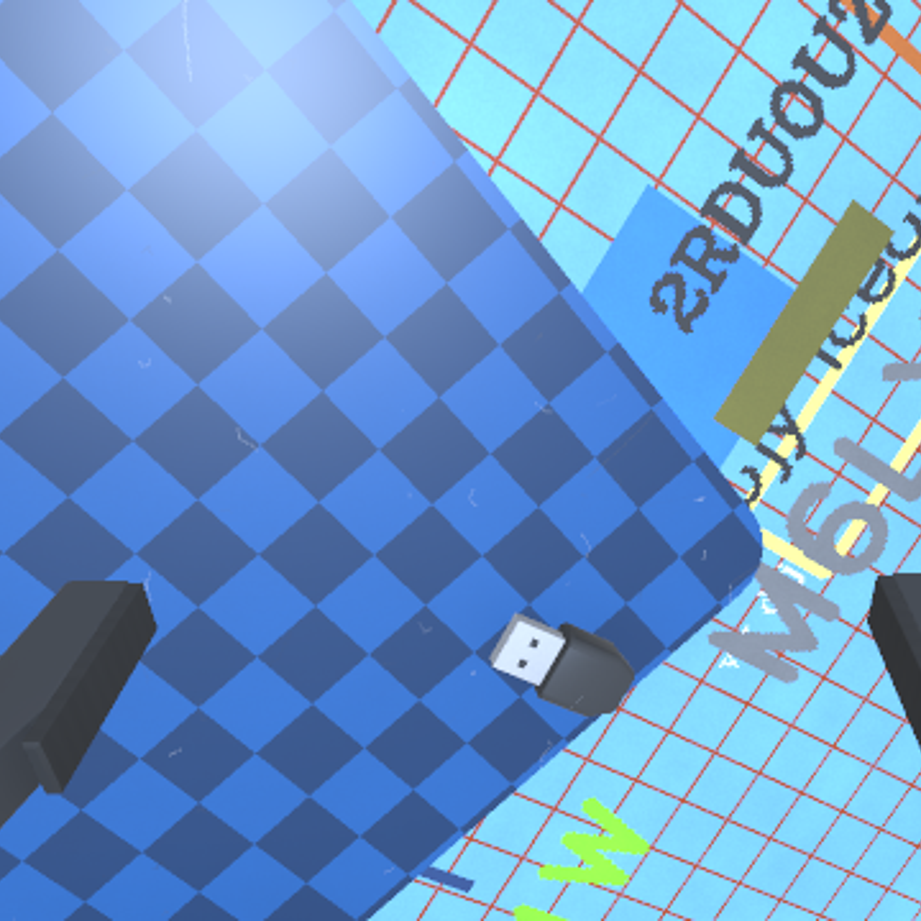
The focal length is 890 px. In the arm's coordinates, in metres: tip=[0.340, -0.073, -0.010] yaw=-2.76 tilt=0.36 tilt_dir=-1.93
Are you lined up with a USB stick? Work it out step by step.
USB stick: pixel (564, 666)
Going straight down, the gripper lands at: (459, 483)
Error right in the image ≈ 0.019 m
Error up in the image ≈ -0.040 m
Image right, in the arm's axes = (cos(yaw), sin(yaw)) = (cos(-2.76), sin(-2.76)) = (-0.928, -0.372)
Image up, in the arm's axes = (-sin(yaw), cos(yaw)) = (0.372, -0.928)
Move = error right × image right + error up × image up = 0.019 × (-0.928, -0.372) + (-0.040) × (0.372, -0.928) = (-0.033, 0.030) m
New position = tip + move = (0.340, -0.073) + (-0.033, 0.030) = (0.307, -0.043) m
Length of the move = √((-0.033)² + 0.030²) = 0.045 m
Lined up (within 0.02 m)? 0.045 ≥ 0.02, so no
